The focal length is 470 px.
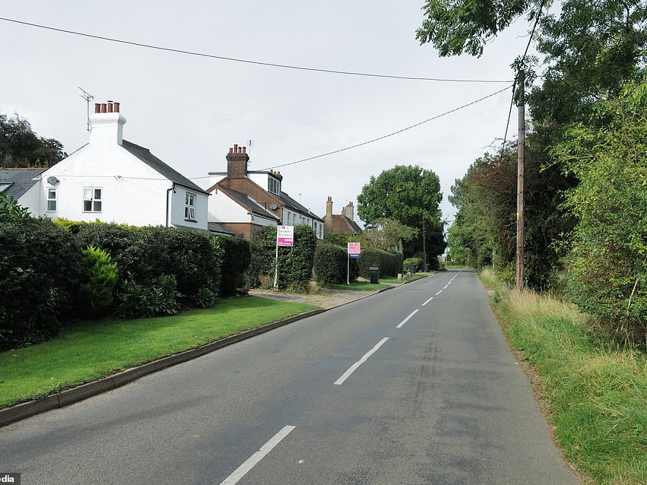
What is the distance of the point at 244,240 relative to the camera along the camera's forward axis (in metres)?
19.4

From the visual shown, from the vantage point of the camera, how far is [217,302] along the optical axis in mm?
16916

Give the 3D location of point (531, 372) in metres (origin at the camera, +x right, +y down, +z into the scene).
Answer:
(3.57, 2.24, 8.03)

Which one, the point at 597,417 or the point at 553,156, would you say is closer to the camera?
the point at 597,417

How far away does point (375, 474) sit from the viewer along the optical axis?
13.4ft

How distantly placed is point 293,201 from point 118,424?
174 feet

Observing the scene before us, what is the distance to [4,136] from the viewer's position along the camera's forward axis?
43215 millimetres

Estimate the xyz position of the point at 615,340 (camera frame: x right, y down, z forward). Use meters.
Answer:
(4.81, 1.62, 7.69)

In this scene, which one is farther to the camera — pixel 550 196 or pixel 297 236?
pixel 297 236

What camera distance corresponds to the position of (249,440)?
15.8 ft

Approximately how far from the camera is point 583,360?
21.6ft

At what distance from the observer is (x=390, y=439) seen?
16.1 ft

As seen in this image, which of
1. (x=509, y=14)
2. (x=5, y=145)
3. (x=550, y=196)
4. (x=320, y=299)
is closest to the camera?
(x=509, y=14)

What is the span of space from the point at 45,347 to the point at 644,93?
34.8 feet

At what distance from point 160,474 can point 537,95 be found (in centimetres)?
1550

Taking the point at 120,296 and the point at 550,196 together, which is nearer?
the point at 120,296

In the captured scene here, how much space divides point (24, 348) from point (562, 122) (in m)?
15.8

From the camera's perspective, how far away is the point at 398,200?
72944 mm

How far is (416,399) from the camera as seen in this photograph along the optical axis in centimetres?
638

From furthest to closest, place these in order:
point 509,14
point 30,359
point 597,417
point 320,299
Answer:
point 320,299 → point 509,14 → point 30,359 → point 597,417

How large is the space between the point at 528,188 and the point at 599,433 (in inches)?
573

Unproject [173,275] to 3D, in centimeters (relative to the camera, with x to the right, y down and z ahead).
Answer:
(-439, 97, 1379)

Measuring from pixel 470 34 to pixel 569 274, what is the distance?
6633 mm
